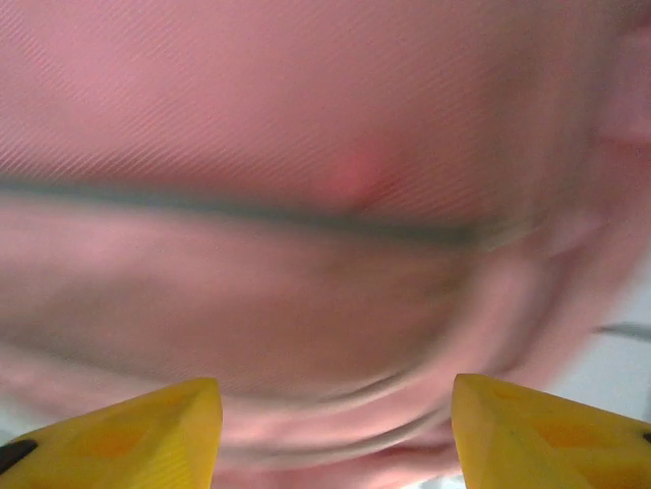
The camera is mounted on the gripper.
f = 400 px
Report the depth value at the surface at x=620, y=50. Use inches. It's about 4.6 in away.
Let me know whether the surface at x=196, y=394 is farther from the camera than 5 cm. yes
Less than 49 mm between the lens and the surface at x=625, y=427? no
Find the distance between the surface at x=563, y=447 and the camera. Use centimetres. Looks like 6.2 cm.
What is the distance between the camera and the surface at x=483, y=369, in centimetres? It's roughly 14.9 cm from the lens.
